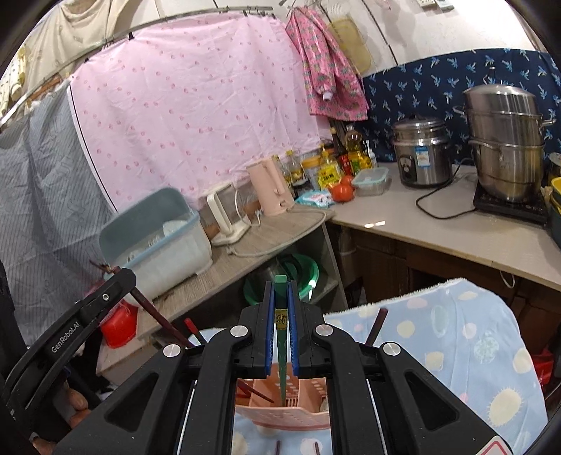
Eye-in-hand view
**Relative to the pink basket seen at (x=284, y=414), how far back does the counter seen at (x=438, y=228) sit? (Unit: metres) Leave out the unit.**
0.298

**Give me the depth of the spot at pixel (x=267, y=129). (Unit: metres) Leave out the unit.**
0.990

**Distance from camera to the spot at pixel (x=223, y=126) minus distance to the spot at pixel (x=128, y=239): what is it? (Unit: metres) Leave out the unit.**
0.149

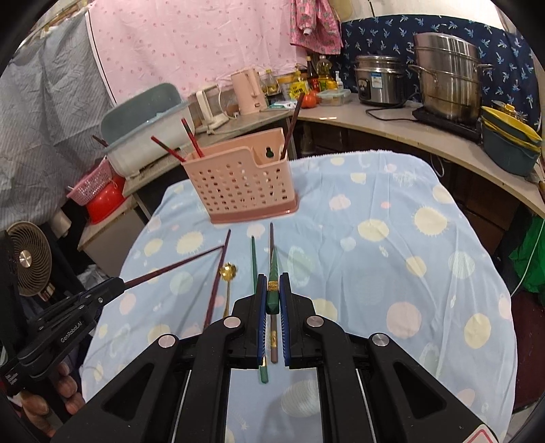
**Relative to the spot at pixel (x=316, y=347), how far back does the spot at pixel (x=270, y=199) sit? (Unit: metres) Leave out the unit.**
0.312

**Give me the depth of the spot at pixel (x=423, y=363). (Unit: metres) Leave out the unit.**
0.151

**Distance from camera to the spot at pixel (x=373, y=110) minus distance to the spot at pixel (x=174, y=225): what is it? (Unit: metres) Leave out the unit.**
0.265

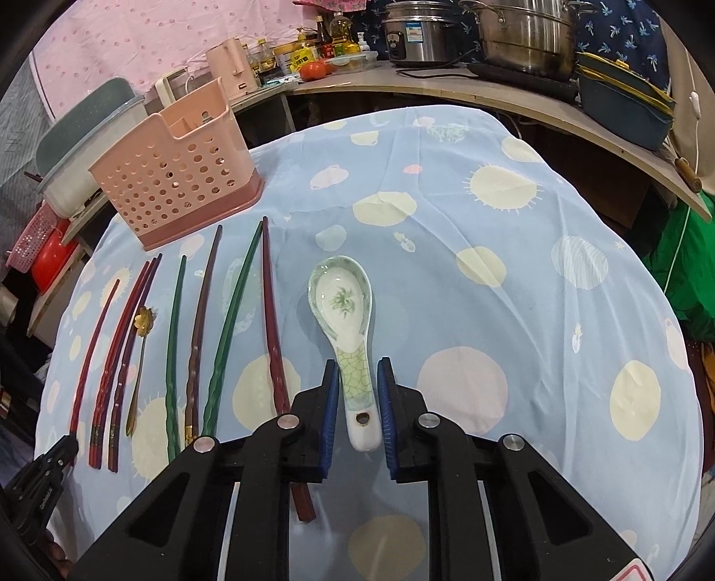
**Give me the depth of the white-and-green ceramic spoon seen at (x=346, y=313). (Unit: metres) Leave out the unit.**
0.160

**Distance from camera to the spot at pixel (x=350, y=225) minus distance to the spot at pixel (x=393, y=520): what is it? (Unit: metres) Leave out the unit.**
0.114

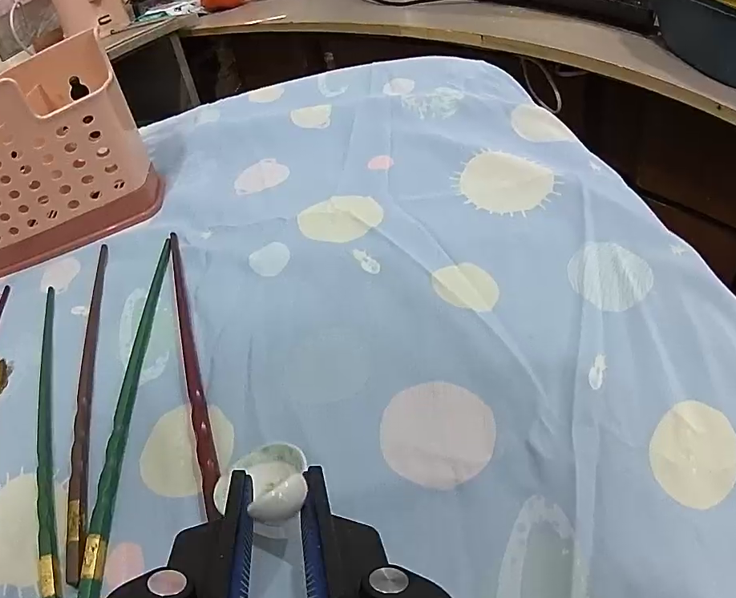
**Give me the depth of the holder seen at (x=27, y=169). (Unit: metres) Leave out the unit.**
0.286

**Distance from camera to the curved counter seen at (x=515, y=26) minus distance to the spot at pixel (x=647, y=356): what is it? (Unit: metres) Leave out the unit.**
0.354

